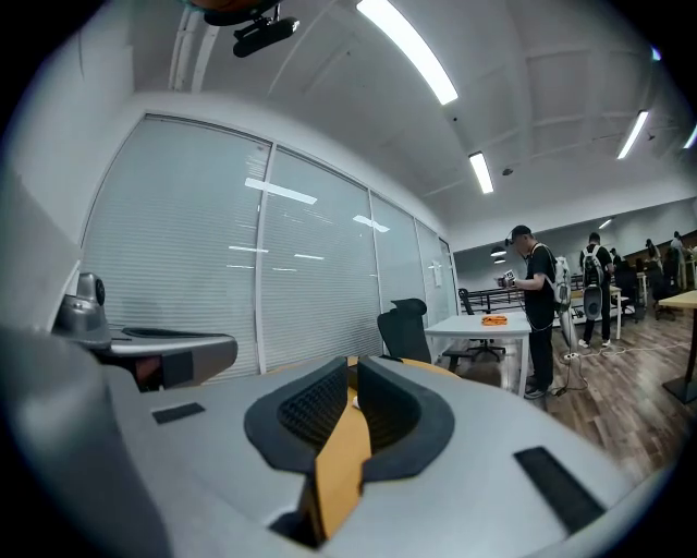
The point at (435, 264) lies at roughly 9 ft from the camera.
By my estimate, the point at (366, 334) is 5 ft from the camera.
Relative to the camera, the point at (464, 265) is deeper than the point at (282, 222) by 10 ft.
From the lens, the point at (342, 322) is about 4 ft away.
From the viewpoint of this photo, the point at (387, 275) is 6 ft away.
The range from the camera to the point at (423, 156) is 8 ft.
From the point at (282, 222) to the point at (464, 265) it is 15 ft.
